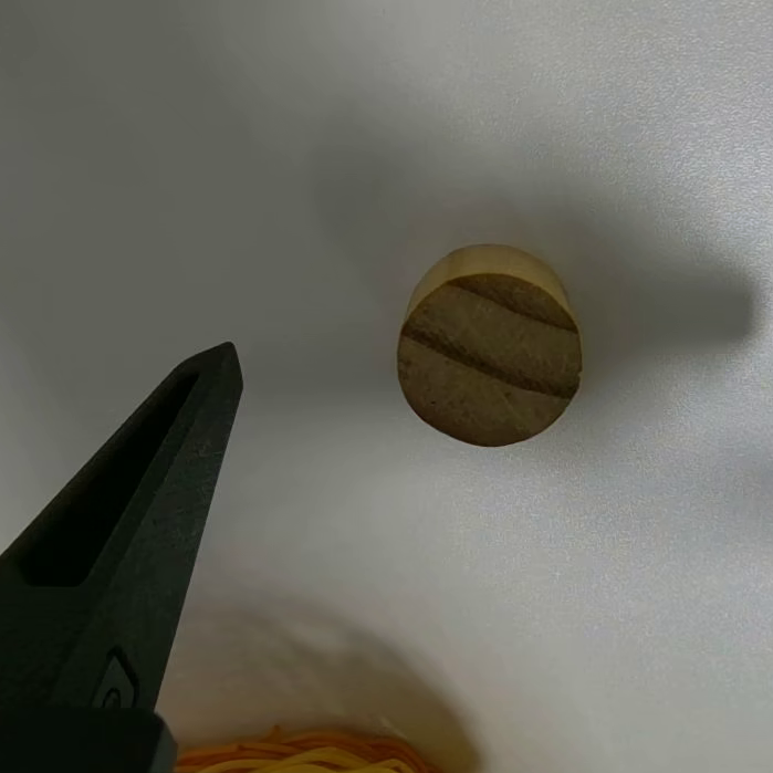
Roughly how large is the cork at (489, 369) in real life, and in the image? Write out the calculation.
Real size ≈ 3.6 cm
Endpoints: (489, 244), (489, 446)
Apparent size = 446 − 244 = 202 px
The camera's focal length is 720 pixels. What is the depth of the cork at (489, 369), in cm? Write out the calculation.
Distance from the camera = focal length × real size / apparent size = 720 × 3.6 / 202 = 12.8 cm
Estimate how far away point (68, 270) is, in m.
0.144
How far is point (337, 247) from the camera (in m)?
0.140
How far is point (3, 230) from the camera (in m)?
0.142
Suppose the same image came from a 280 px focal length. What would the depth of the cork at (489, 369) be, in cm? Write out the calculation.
Distance from the camera = focal length × real size / apparent size = 280 × 3.6 / 202 = 5.0 cm
